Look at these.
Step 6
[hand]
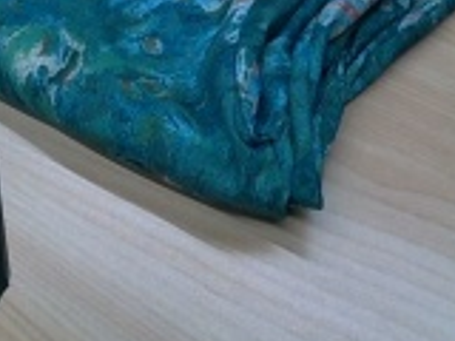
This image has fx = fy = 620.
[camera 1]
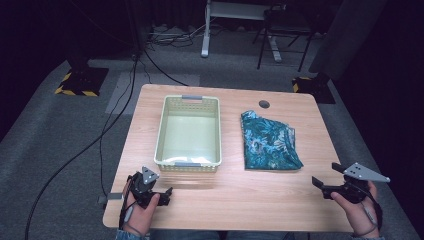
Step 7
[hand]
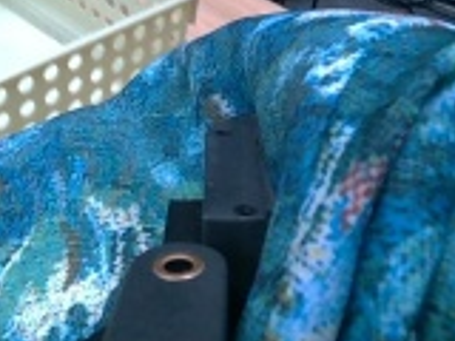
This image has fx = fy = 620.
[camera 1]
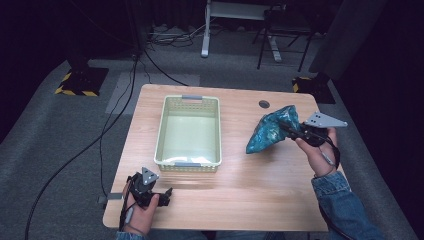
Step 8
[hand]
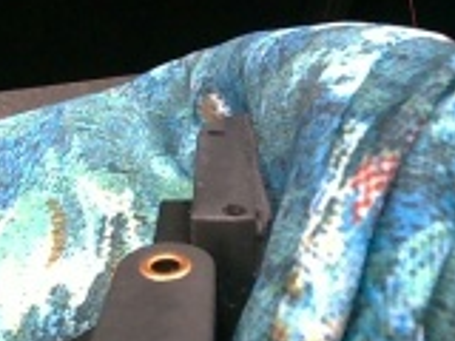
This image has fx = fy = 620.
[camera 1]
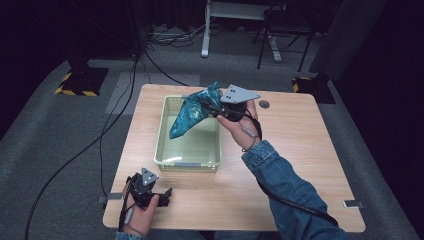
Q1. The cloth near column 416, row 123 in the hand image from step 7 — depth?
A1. 7.2cm

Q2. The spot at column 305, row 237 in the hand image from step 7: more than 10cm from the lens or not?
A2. nope

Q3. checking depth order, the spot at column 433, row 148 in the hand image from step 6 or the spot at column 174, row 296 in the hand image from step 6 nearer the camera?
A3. the spot at column 174, row 296 in the hand image from step 6

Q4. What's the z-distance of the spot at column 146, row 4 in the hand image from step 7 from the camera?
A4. 39.7cm

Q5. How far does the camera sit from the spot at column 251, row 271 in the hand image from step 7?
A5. 8.6cm

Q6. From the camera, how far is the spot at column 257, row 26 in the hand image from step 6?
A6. 21.3cm

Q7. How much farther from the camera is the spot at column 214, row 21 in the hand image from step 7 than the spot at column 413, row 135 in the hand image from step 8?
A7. 41.6cm

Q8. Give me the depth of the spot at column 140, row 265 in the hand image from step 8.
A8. 7.6cm

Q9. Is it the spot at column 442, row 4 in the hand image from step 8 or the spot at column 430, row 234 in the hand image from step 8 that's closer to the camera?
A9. the spot at column 430, row 234 in the hand image from step 8

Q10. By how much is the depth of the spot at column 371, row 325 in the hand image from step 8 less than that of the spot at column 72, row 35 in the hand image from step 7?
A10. 38.2cm

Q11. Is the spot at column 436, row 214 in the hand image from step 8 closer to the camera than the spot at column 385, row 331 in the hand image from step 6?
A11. yep

